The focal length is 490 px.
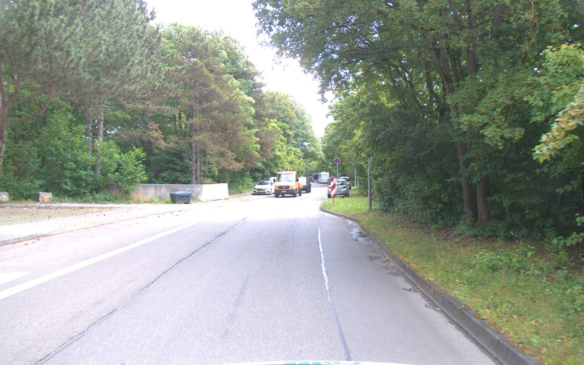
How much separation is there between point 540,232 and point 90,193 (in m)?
23.6

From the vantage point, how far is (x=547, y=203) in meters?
9.43

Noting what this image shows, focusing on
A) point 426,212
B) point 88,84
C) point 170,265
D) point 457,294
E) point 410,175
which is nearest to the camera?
point 457,294

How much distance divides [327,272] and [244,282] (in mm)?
1623

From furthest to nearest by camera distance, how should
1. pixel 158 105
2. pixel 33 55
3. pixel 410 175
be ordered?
pixel 158 105 → pixel 33 55 → pixel 410 175

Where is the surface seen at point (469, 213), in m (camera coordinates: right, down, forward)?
(3.80, 0.73, 10.81)

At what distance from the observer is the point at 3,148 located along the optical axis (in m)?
23.8

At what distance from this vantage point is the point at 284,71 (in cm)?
1084

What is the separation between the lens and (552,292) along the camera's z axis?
5371mm

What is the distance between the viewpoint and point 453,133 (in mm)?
10355

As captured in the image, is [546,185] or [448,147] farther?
[448,147]

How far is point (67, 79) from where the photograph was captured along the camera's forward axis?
18878mm

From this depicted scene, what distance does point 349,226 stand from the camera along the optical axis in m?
16.1

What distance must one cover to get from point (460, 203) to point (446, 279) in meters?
5.79

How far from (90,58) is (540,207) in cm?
1702

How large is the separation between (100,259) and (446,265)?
6.31 metres

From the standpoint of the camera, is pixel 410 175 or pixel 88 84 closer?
pixel 410 175

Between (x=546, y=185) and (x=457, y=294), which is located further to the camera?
(x=546, y=185)

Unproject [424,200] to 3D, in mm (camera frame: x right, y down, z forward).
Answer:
(3427, 536, 13180)

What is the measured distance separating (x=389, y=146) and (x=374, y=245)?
132 inches

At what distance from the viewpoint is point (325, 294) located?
6.76 meters

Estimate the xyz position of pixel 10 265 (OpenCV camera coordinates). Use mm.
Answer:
(-5100, 1458, 8751)

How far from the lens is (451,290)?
20.2 feet
